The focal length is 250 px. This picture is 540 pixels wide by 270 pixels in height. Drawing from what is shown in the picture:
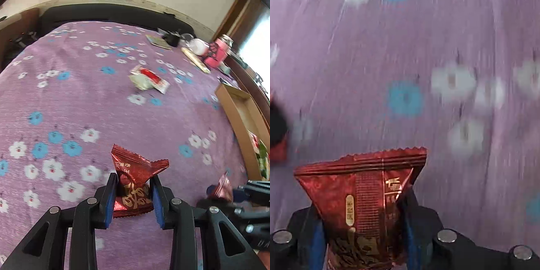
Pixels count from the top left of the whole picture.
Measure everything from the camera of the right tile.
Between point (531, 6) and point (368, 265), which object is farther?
point (531, 6)

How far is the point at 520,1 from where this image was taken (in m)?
0.15

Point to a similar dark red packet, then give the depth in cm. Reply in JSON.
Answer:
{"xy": [366, 205], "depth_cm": 9.5}

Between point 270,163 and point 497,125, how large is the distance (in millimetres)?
149

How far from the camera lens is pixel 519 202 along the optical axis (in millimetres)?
122

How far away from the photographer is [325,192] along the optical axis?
0.10 meters

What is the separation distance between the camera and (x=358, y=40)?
0.561ft

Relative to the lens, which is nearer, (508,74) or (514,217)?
(514,217)

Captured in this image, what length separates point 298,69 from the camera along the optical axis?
0.18m

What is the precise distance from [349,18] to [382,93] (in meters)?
0.07

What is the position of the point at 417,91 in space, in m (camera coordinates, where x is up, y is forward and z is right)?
(0.026, 0.151, 0.008)

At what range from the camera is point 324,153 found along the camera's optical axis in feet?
0.50

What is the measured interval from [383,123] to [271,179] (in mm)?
87

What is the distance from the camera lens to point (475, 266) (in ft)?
0.22

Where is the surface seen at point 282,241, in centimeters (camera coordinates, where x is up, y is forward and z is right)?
(-3.6, 7.2, -3.9)

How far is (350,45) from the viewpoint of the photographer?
17.1cm
